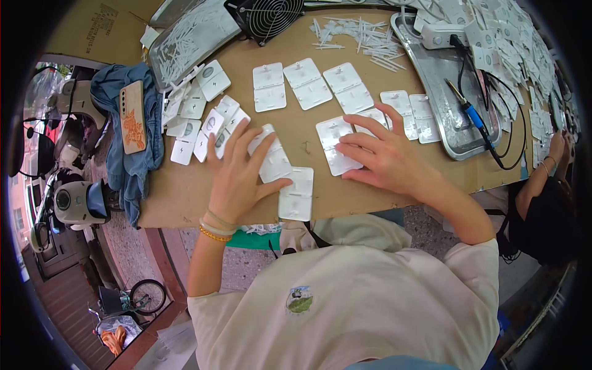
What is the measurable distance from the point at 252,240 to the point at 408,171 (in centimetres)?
98.9

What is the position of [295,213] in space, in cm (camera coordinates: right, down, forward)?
(-0.6, 4.4, 30.9)

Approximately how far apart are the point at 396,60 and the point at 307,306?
42.9 centimetres

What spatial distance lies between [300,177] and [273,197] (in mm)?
56

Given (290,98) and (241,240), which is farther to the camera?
(241,240)

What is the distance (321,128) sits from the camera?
28.4 cm

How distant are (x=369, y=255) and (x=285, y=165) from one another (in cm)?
21.8

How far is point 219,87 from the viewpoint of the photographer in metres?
0.274

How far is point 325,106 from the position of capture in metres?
0.281

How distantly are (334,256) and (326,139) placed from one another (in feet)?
0.667

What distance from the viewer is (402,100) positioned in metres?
0.259

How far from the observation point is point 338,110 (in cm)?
27.8

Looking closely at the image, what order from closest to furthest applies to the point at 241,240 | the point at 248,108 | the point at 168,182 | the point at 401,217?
the point at 248,108 → the point at 168,182 → the point at 401,217 → the point at 241,240

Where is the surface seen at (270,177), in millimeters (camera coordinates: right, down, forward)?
(-45, -15, 305)

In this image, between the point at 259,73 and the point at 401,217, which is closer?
the point at 259,73

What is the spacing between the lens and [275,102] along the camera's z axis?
28.5 centimetres

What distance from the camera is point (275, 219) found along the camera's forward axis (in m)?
0.315

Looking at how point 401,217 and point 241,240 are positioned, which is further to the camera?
point 241,240

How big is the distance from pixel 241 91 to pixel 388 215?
1.420 feet

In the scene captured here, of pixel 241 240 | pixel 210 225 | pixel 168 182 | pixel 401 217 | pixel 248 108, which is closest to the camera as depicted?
pixel 210 225

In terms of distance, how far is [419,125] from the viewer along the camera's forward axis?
261 millimetres

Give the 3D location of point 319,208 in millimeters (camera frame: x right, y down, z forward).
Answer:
(33, 36, 308)

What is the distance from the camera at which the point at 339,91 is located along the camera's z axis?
27.0 centimetres
